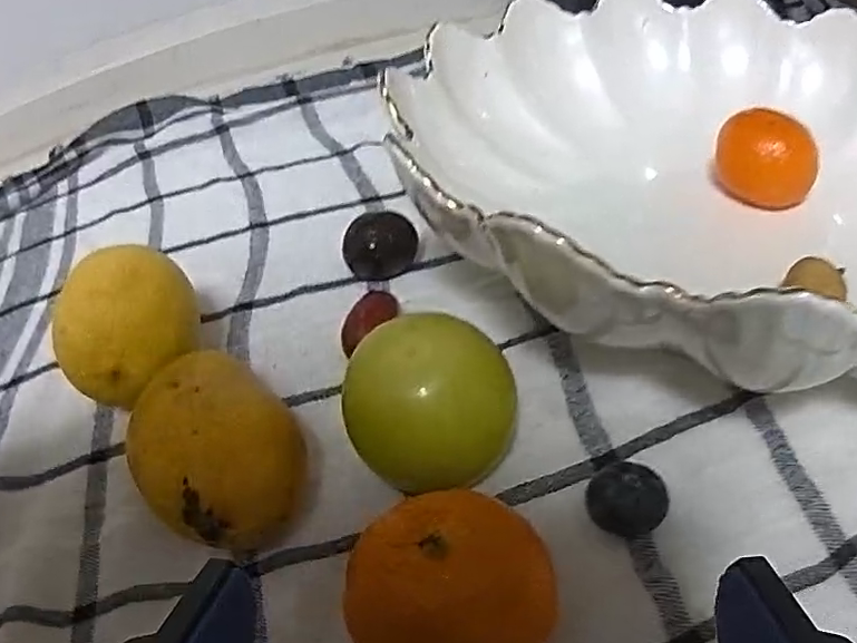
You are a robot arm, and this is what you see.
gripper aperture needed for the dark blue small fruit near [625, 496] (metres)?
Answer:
0.022 m
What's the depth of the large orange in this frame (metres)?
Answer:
0.132 m
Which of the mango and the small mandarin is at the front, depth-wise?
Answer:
The mango
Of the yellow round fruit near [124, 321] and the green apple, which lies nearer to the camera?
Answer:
The green apple
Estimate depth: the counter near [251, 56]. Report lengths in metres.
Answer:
0.473 m
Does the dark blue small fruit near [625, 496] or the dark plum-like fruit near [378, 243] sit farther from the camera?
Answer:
The dark plum-like fruit
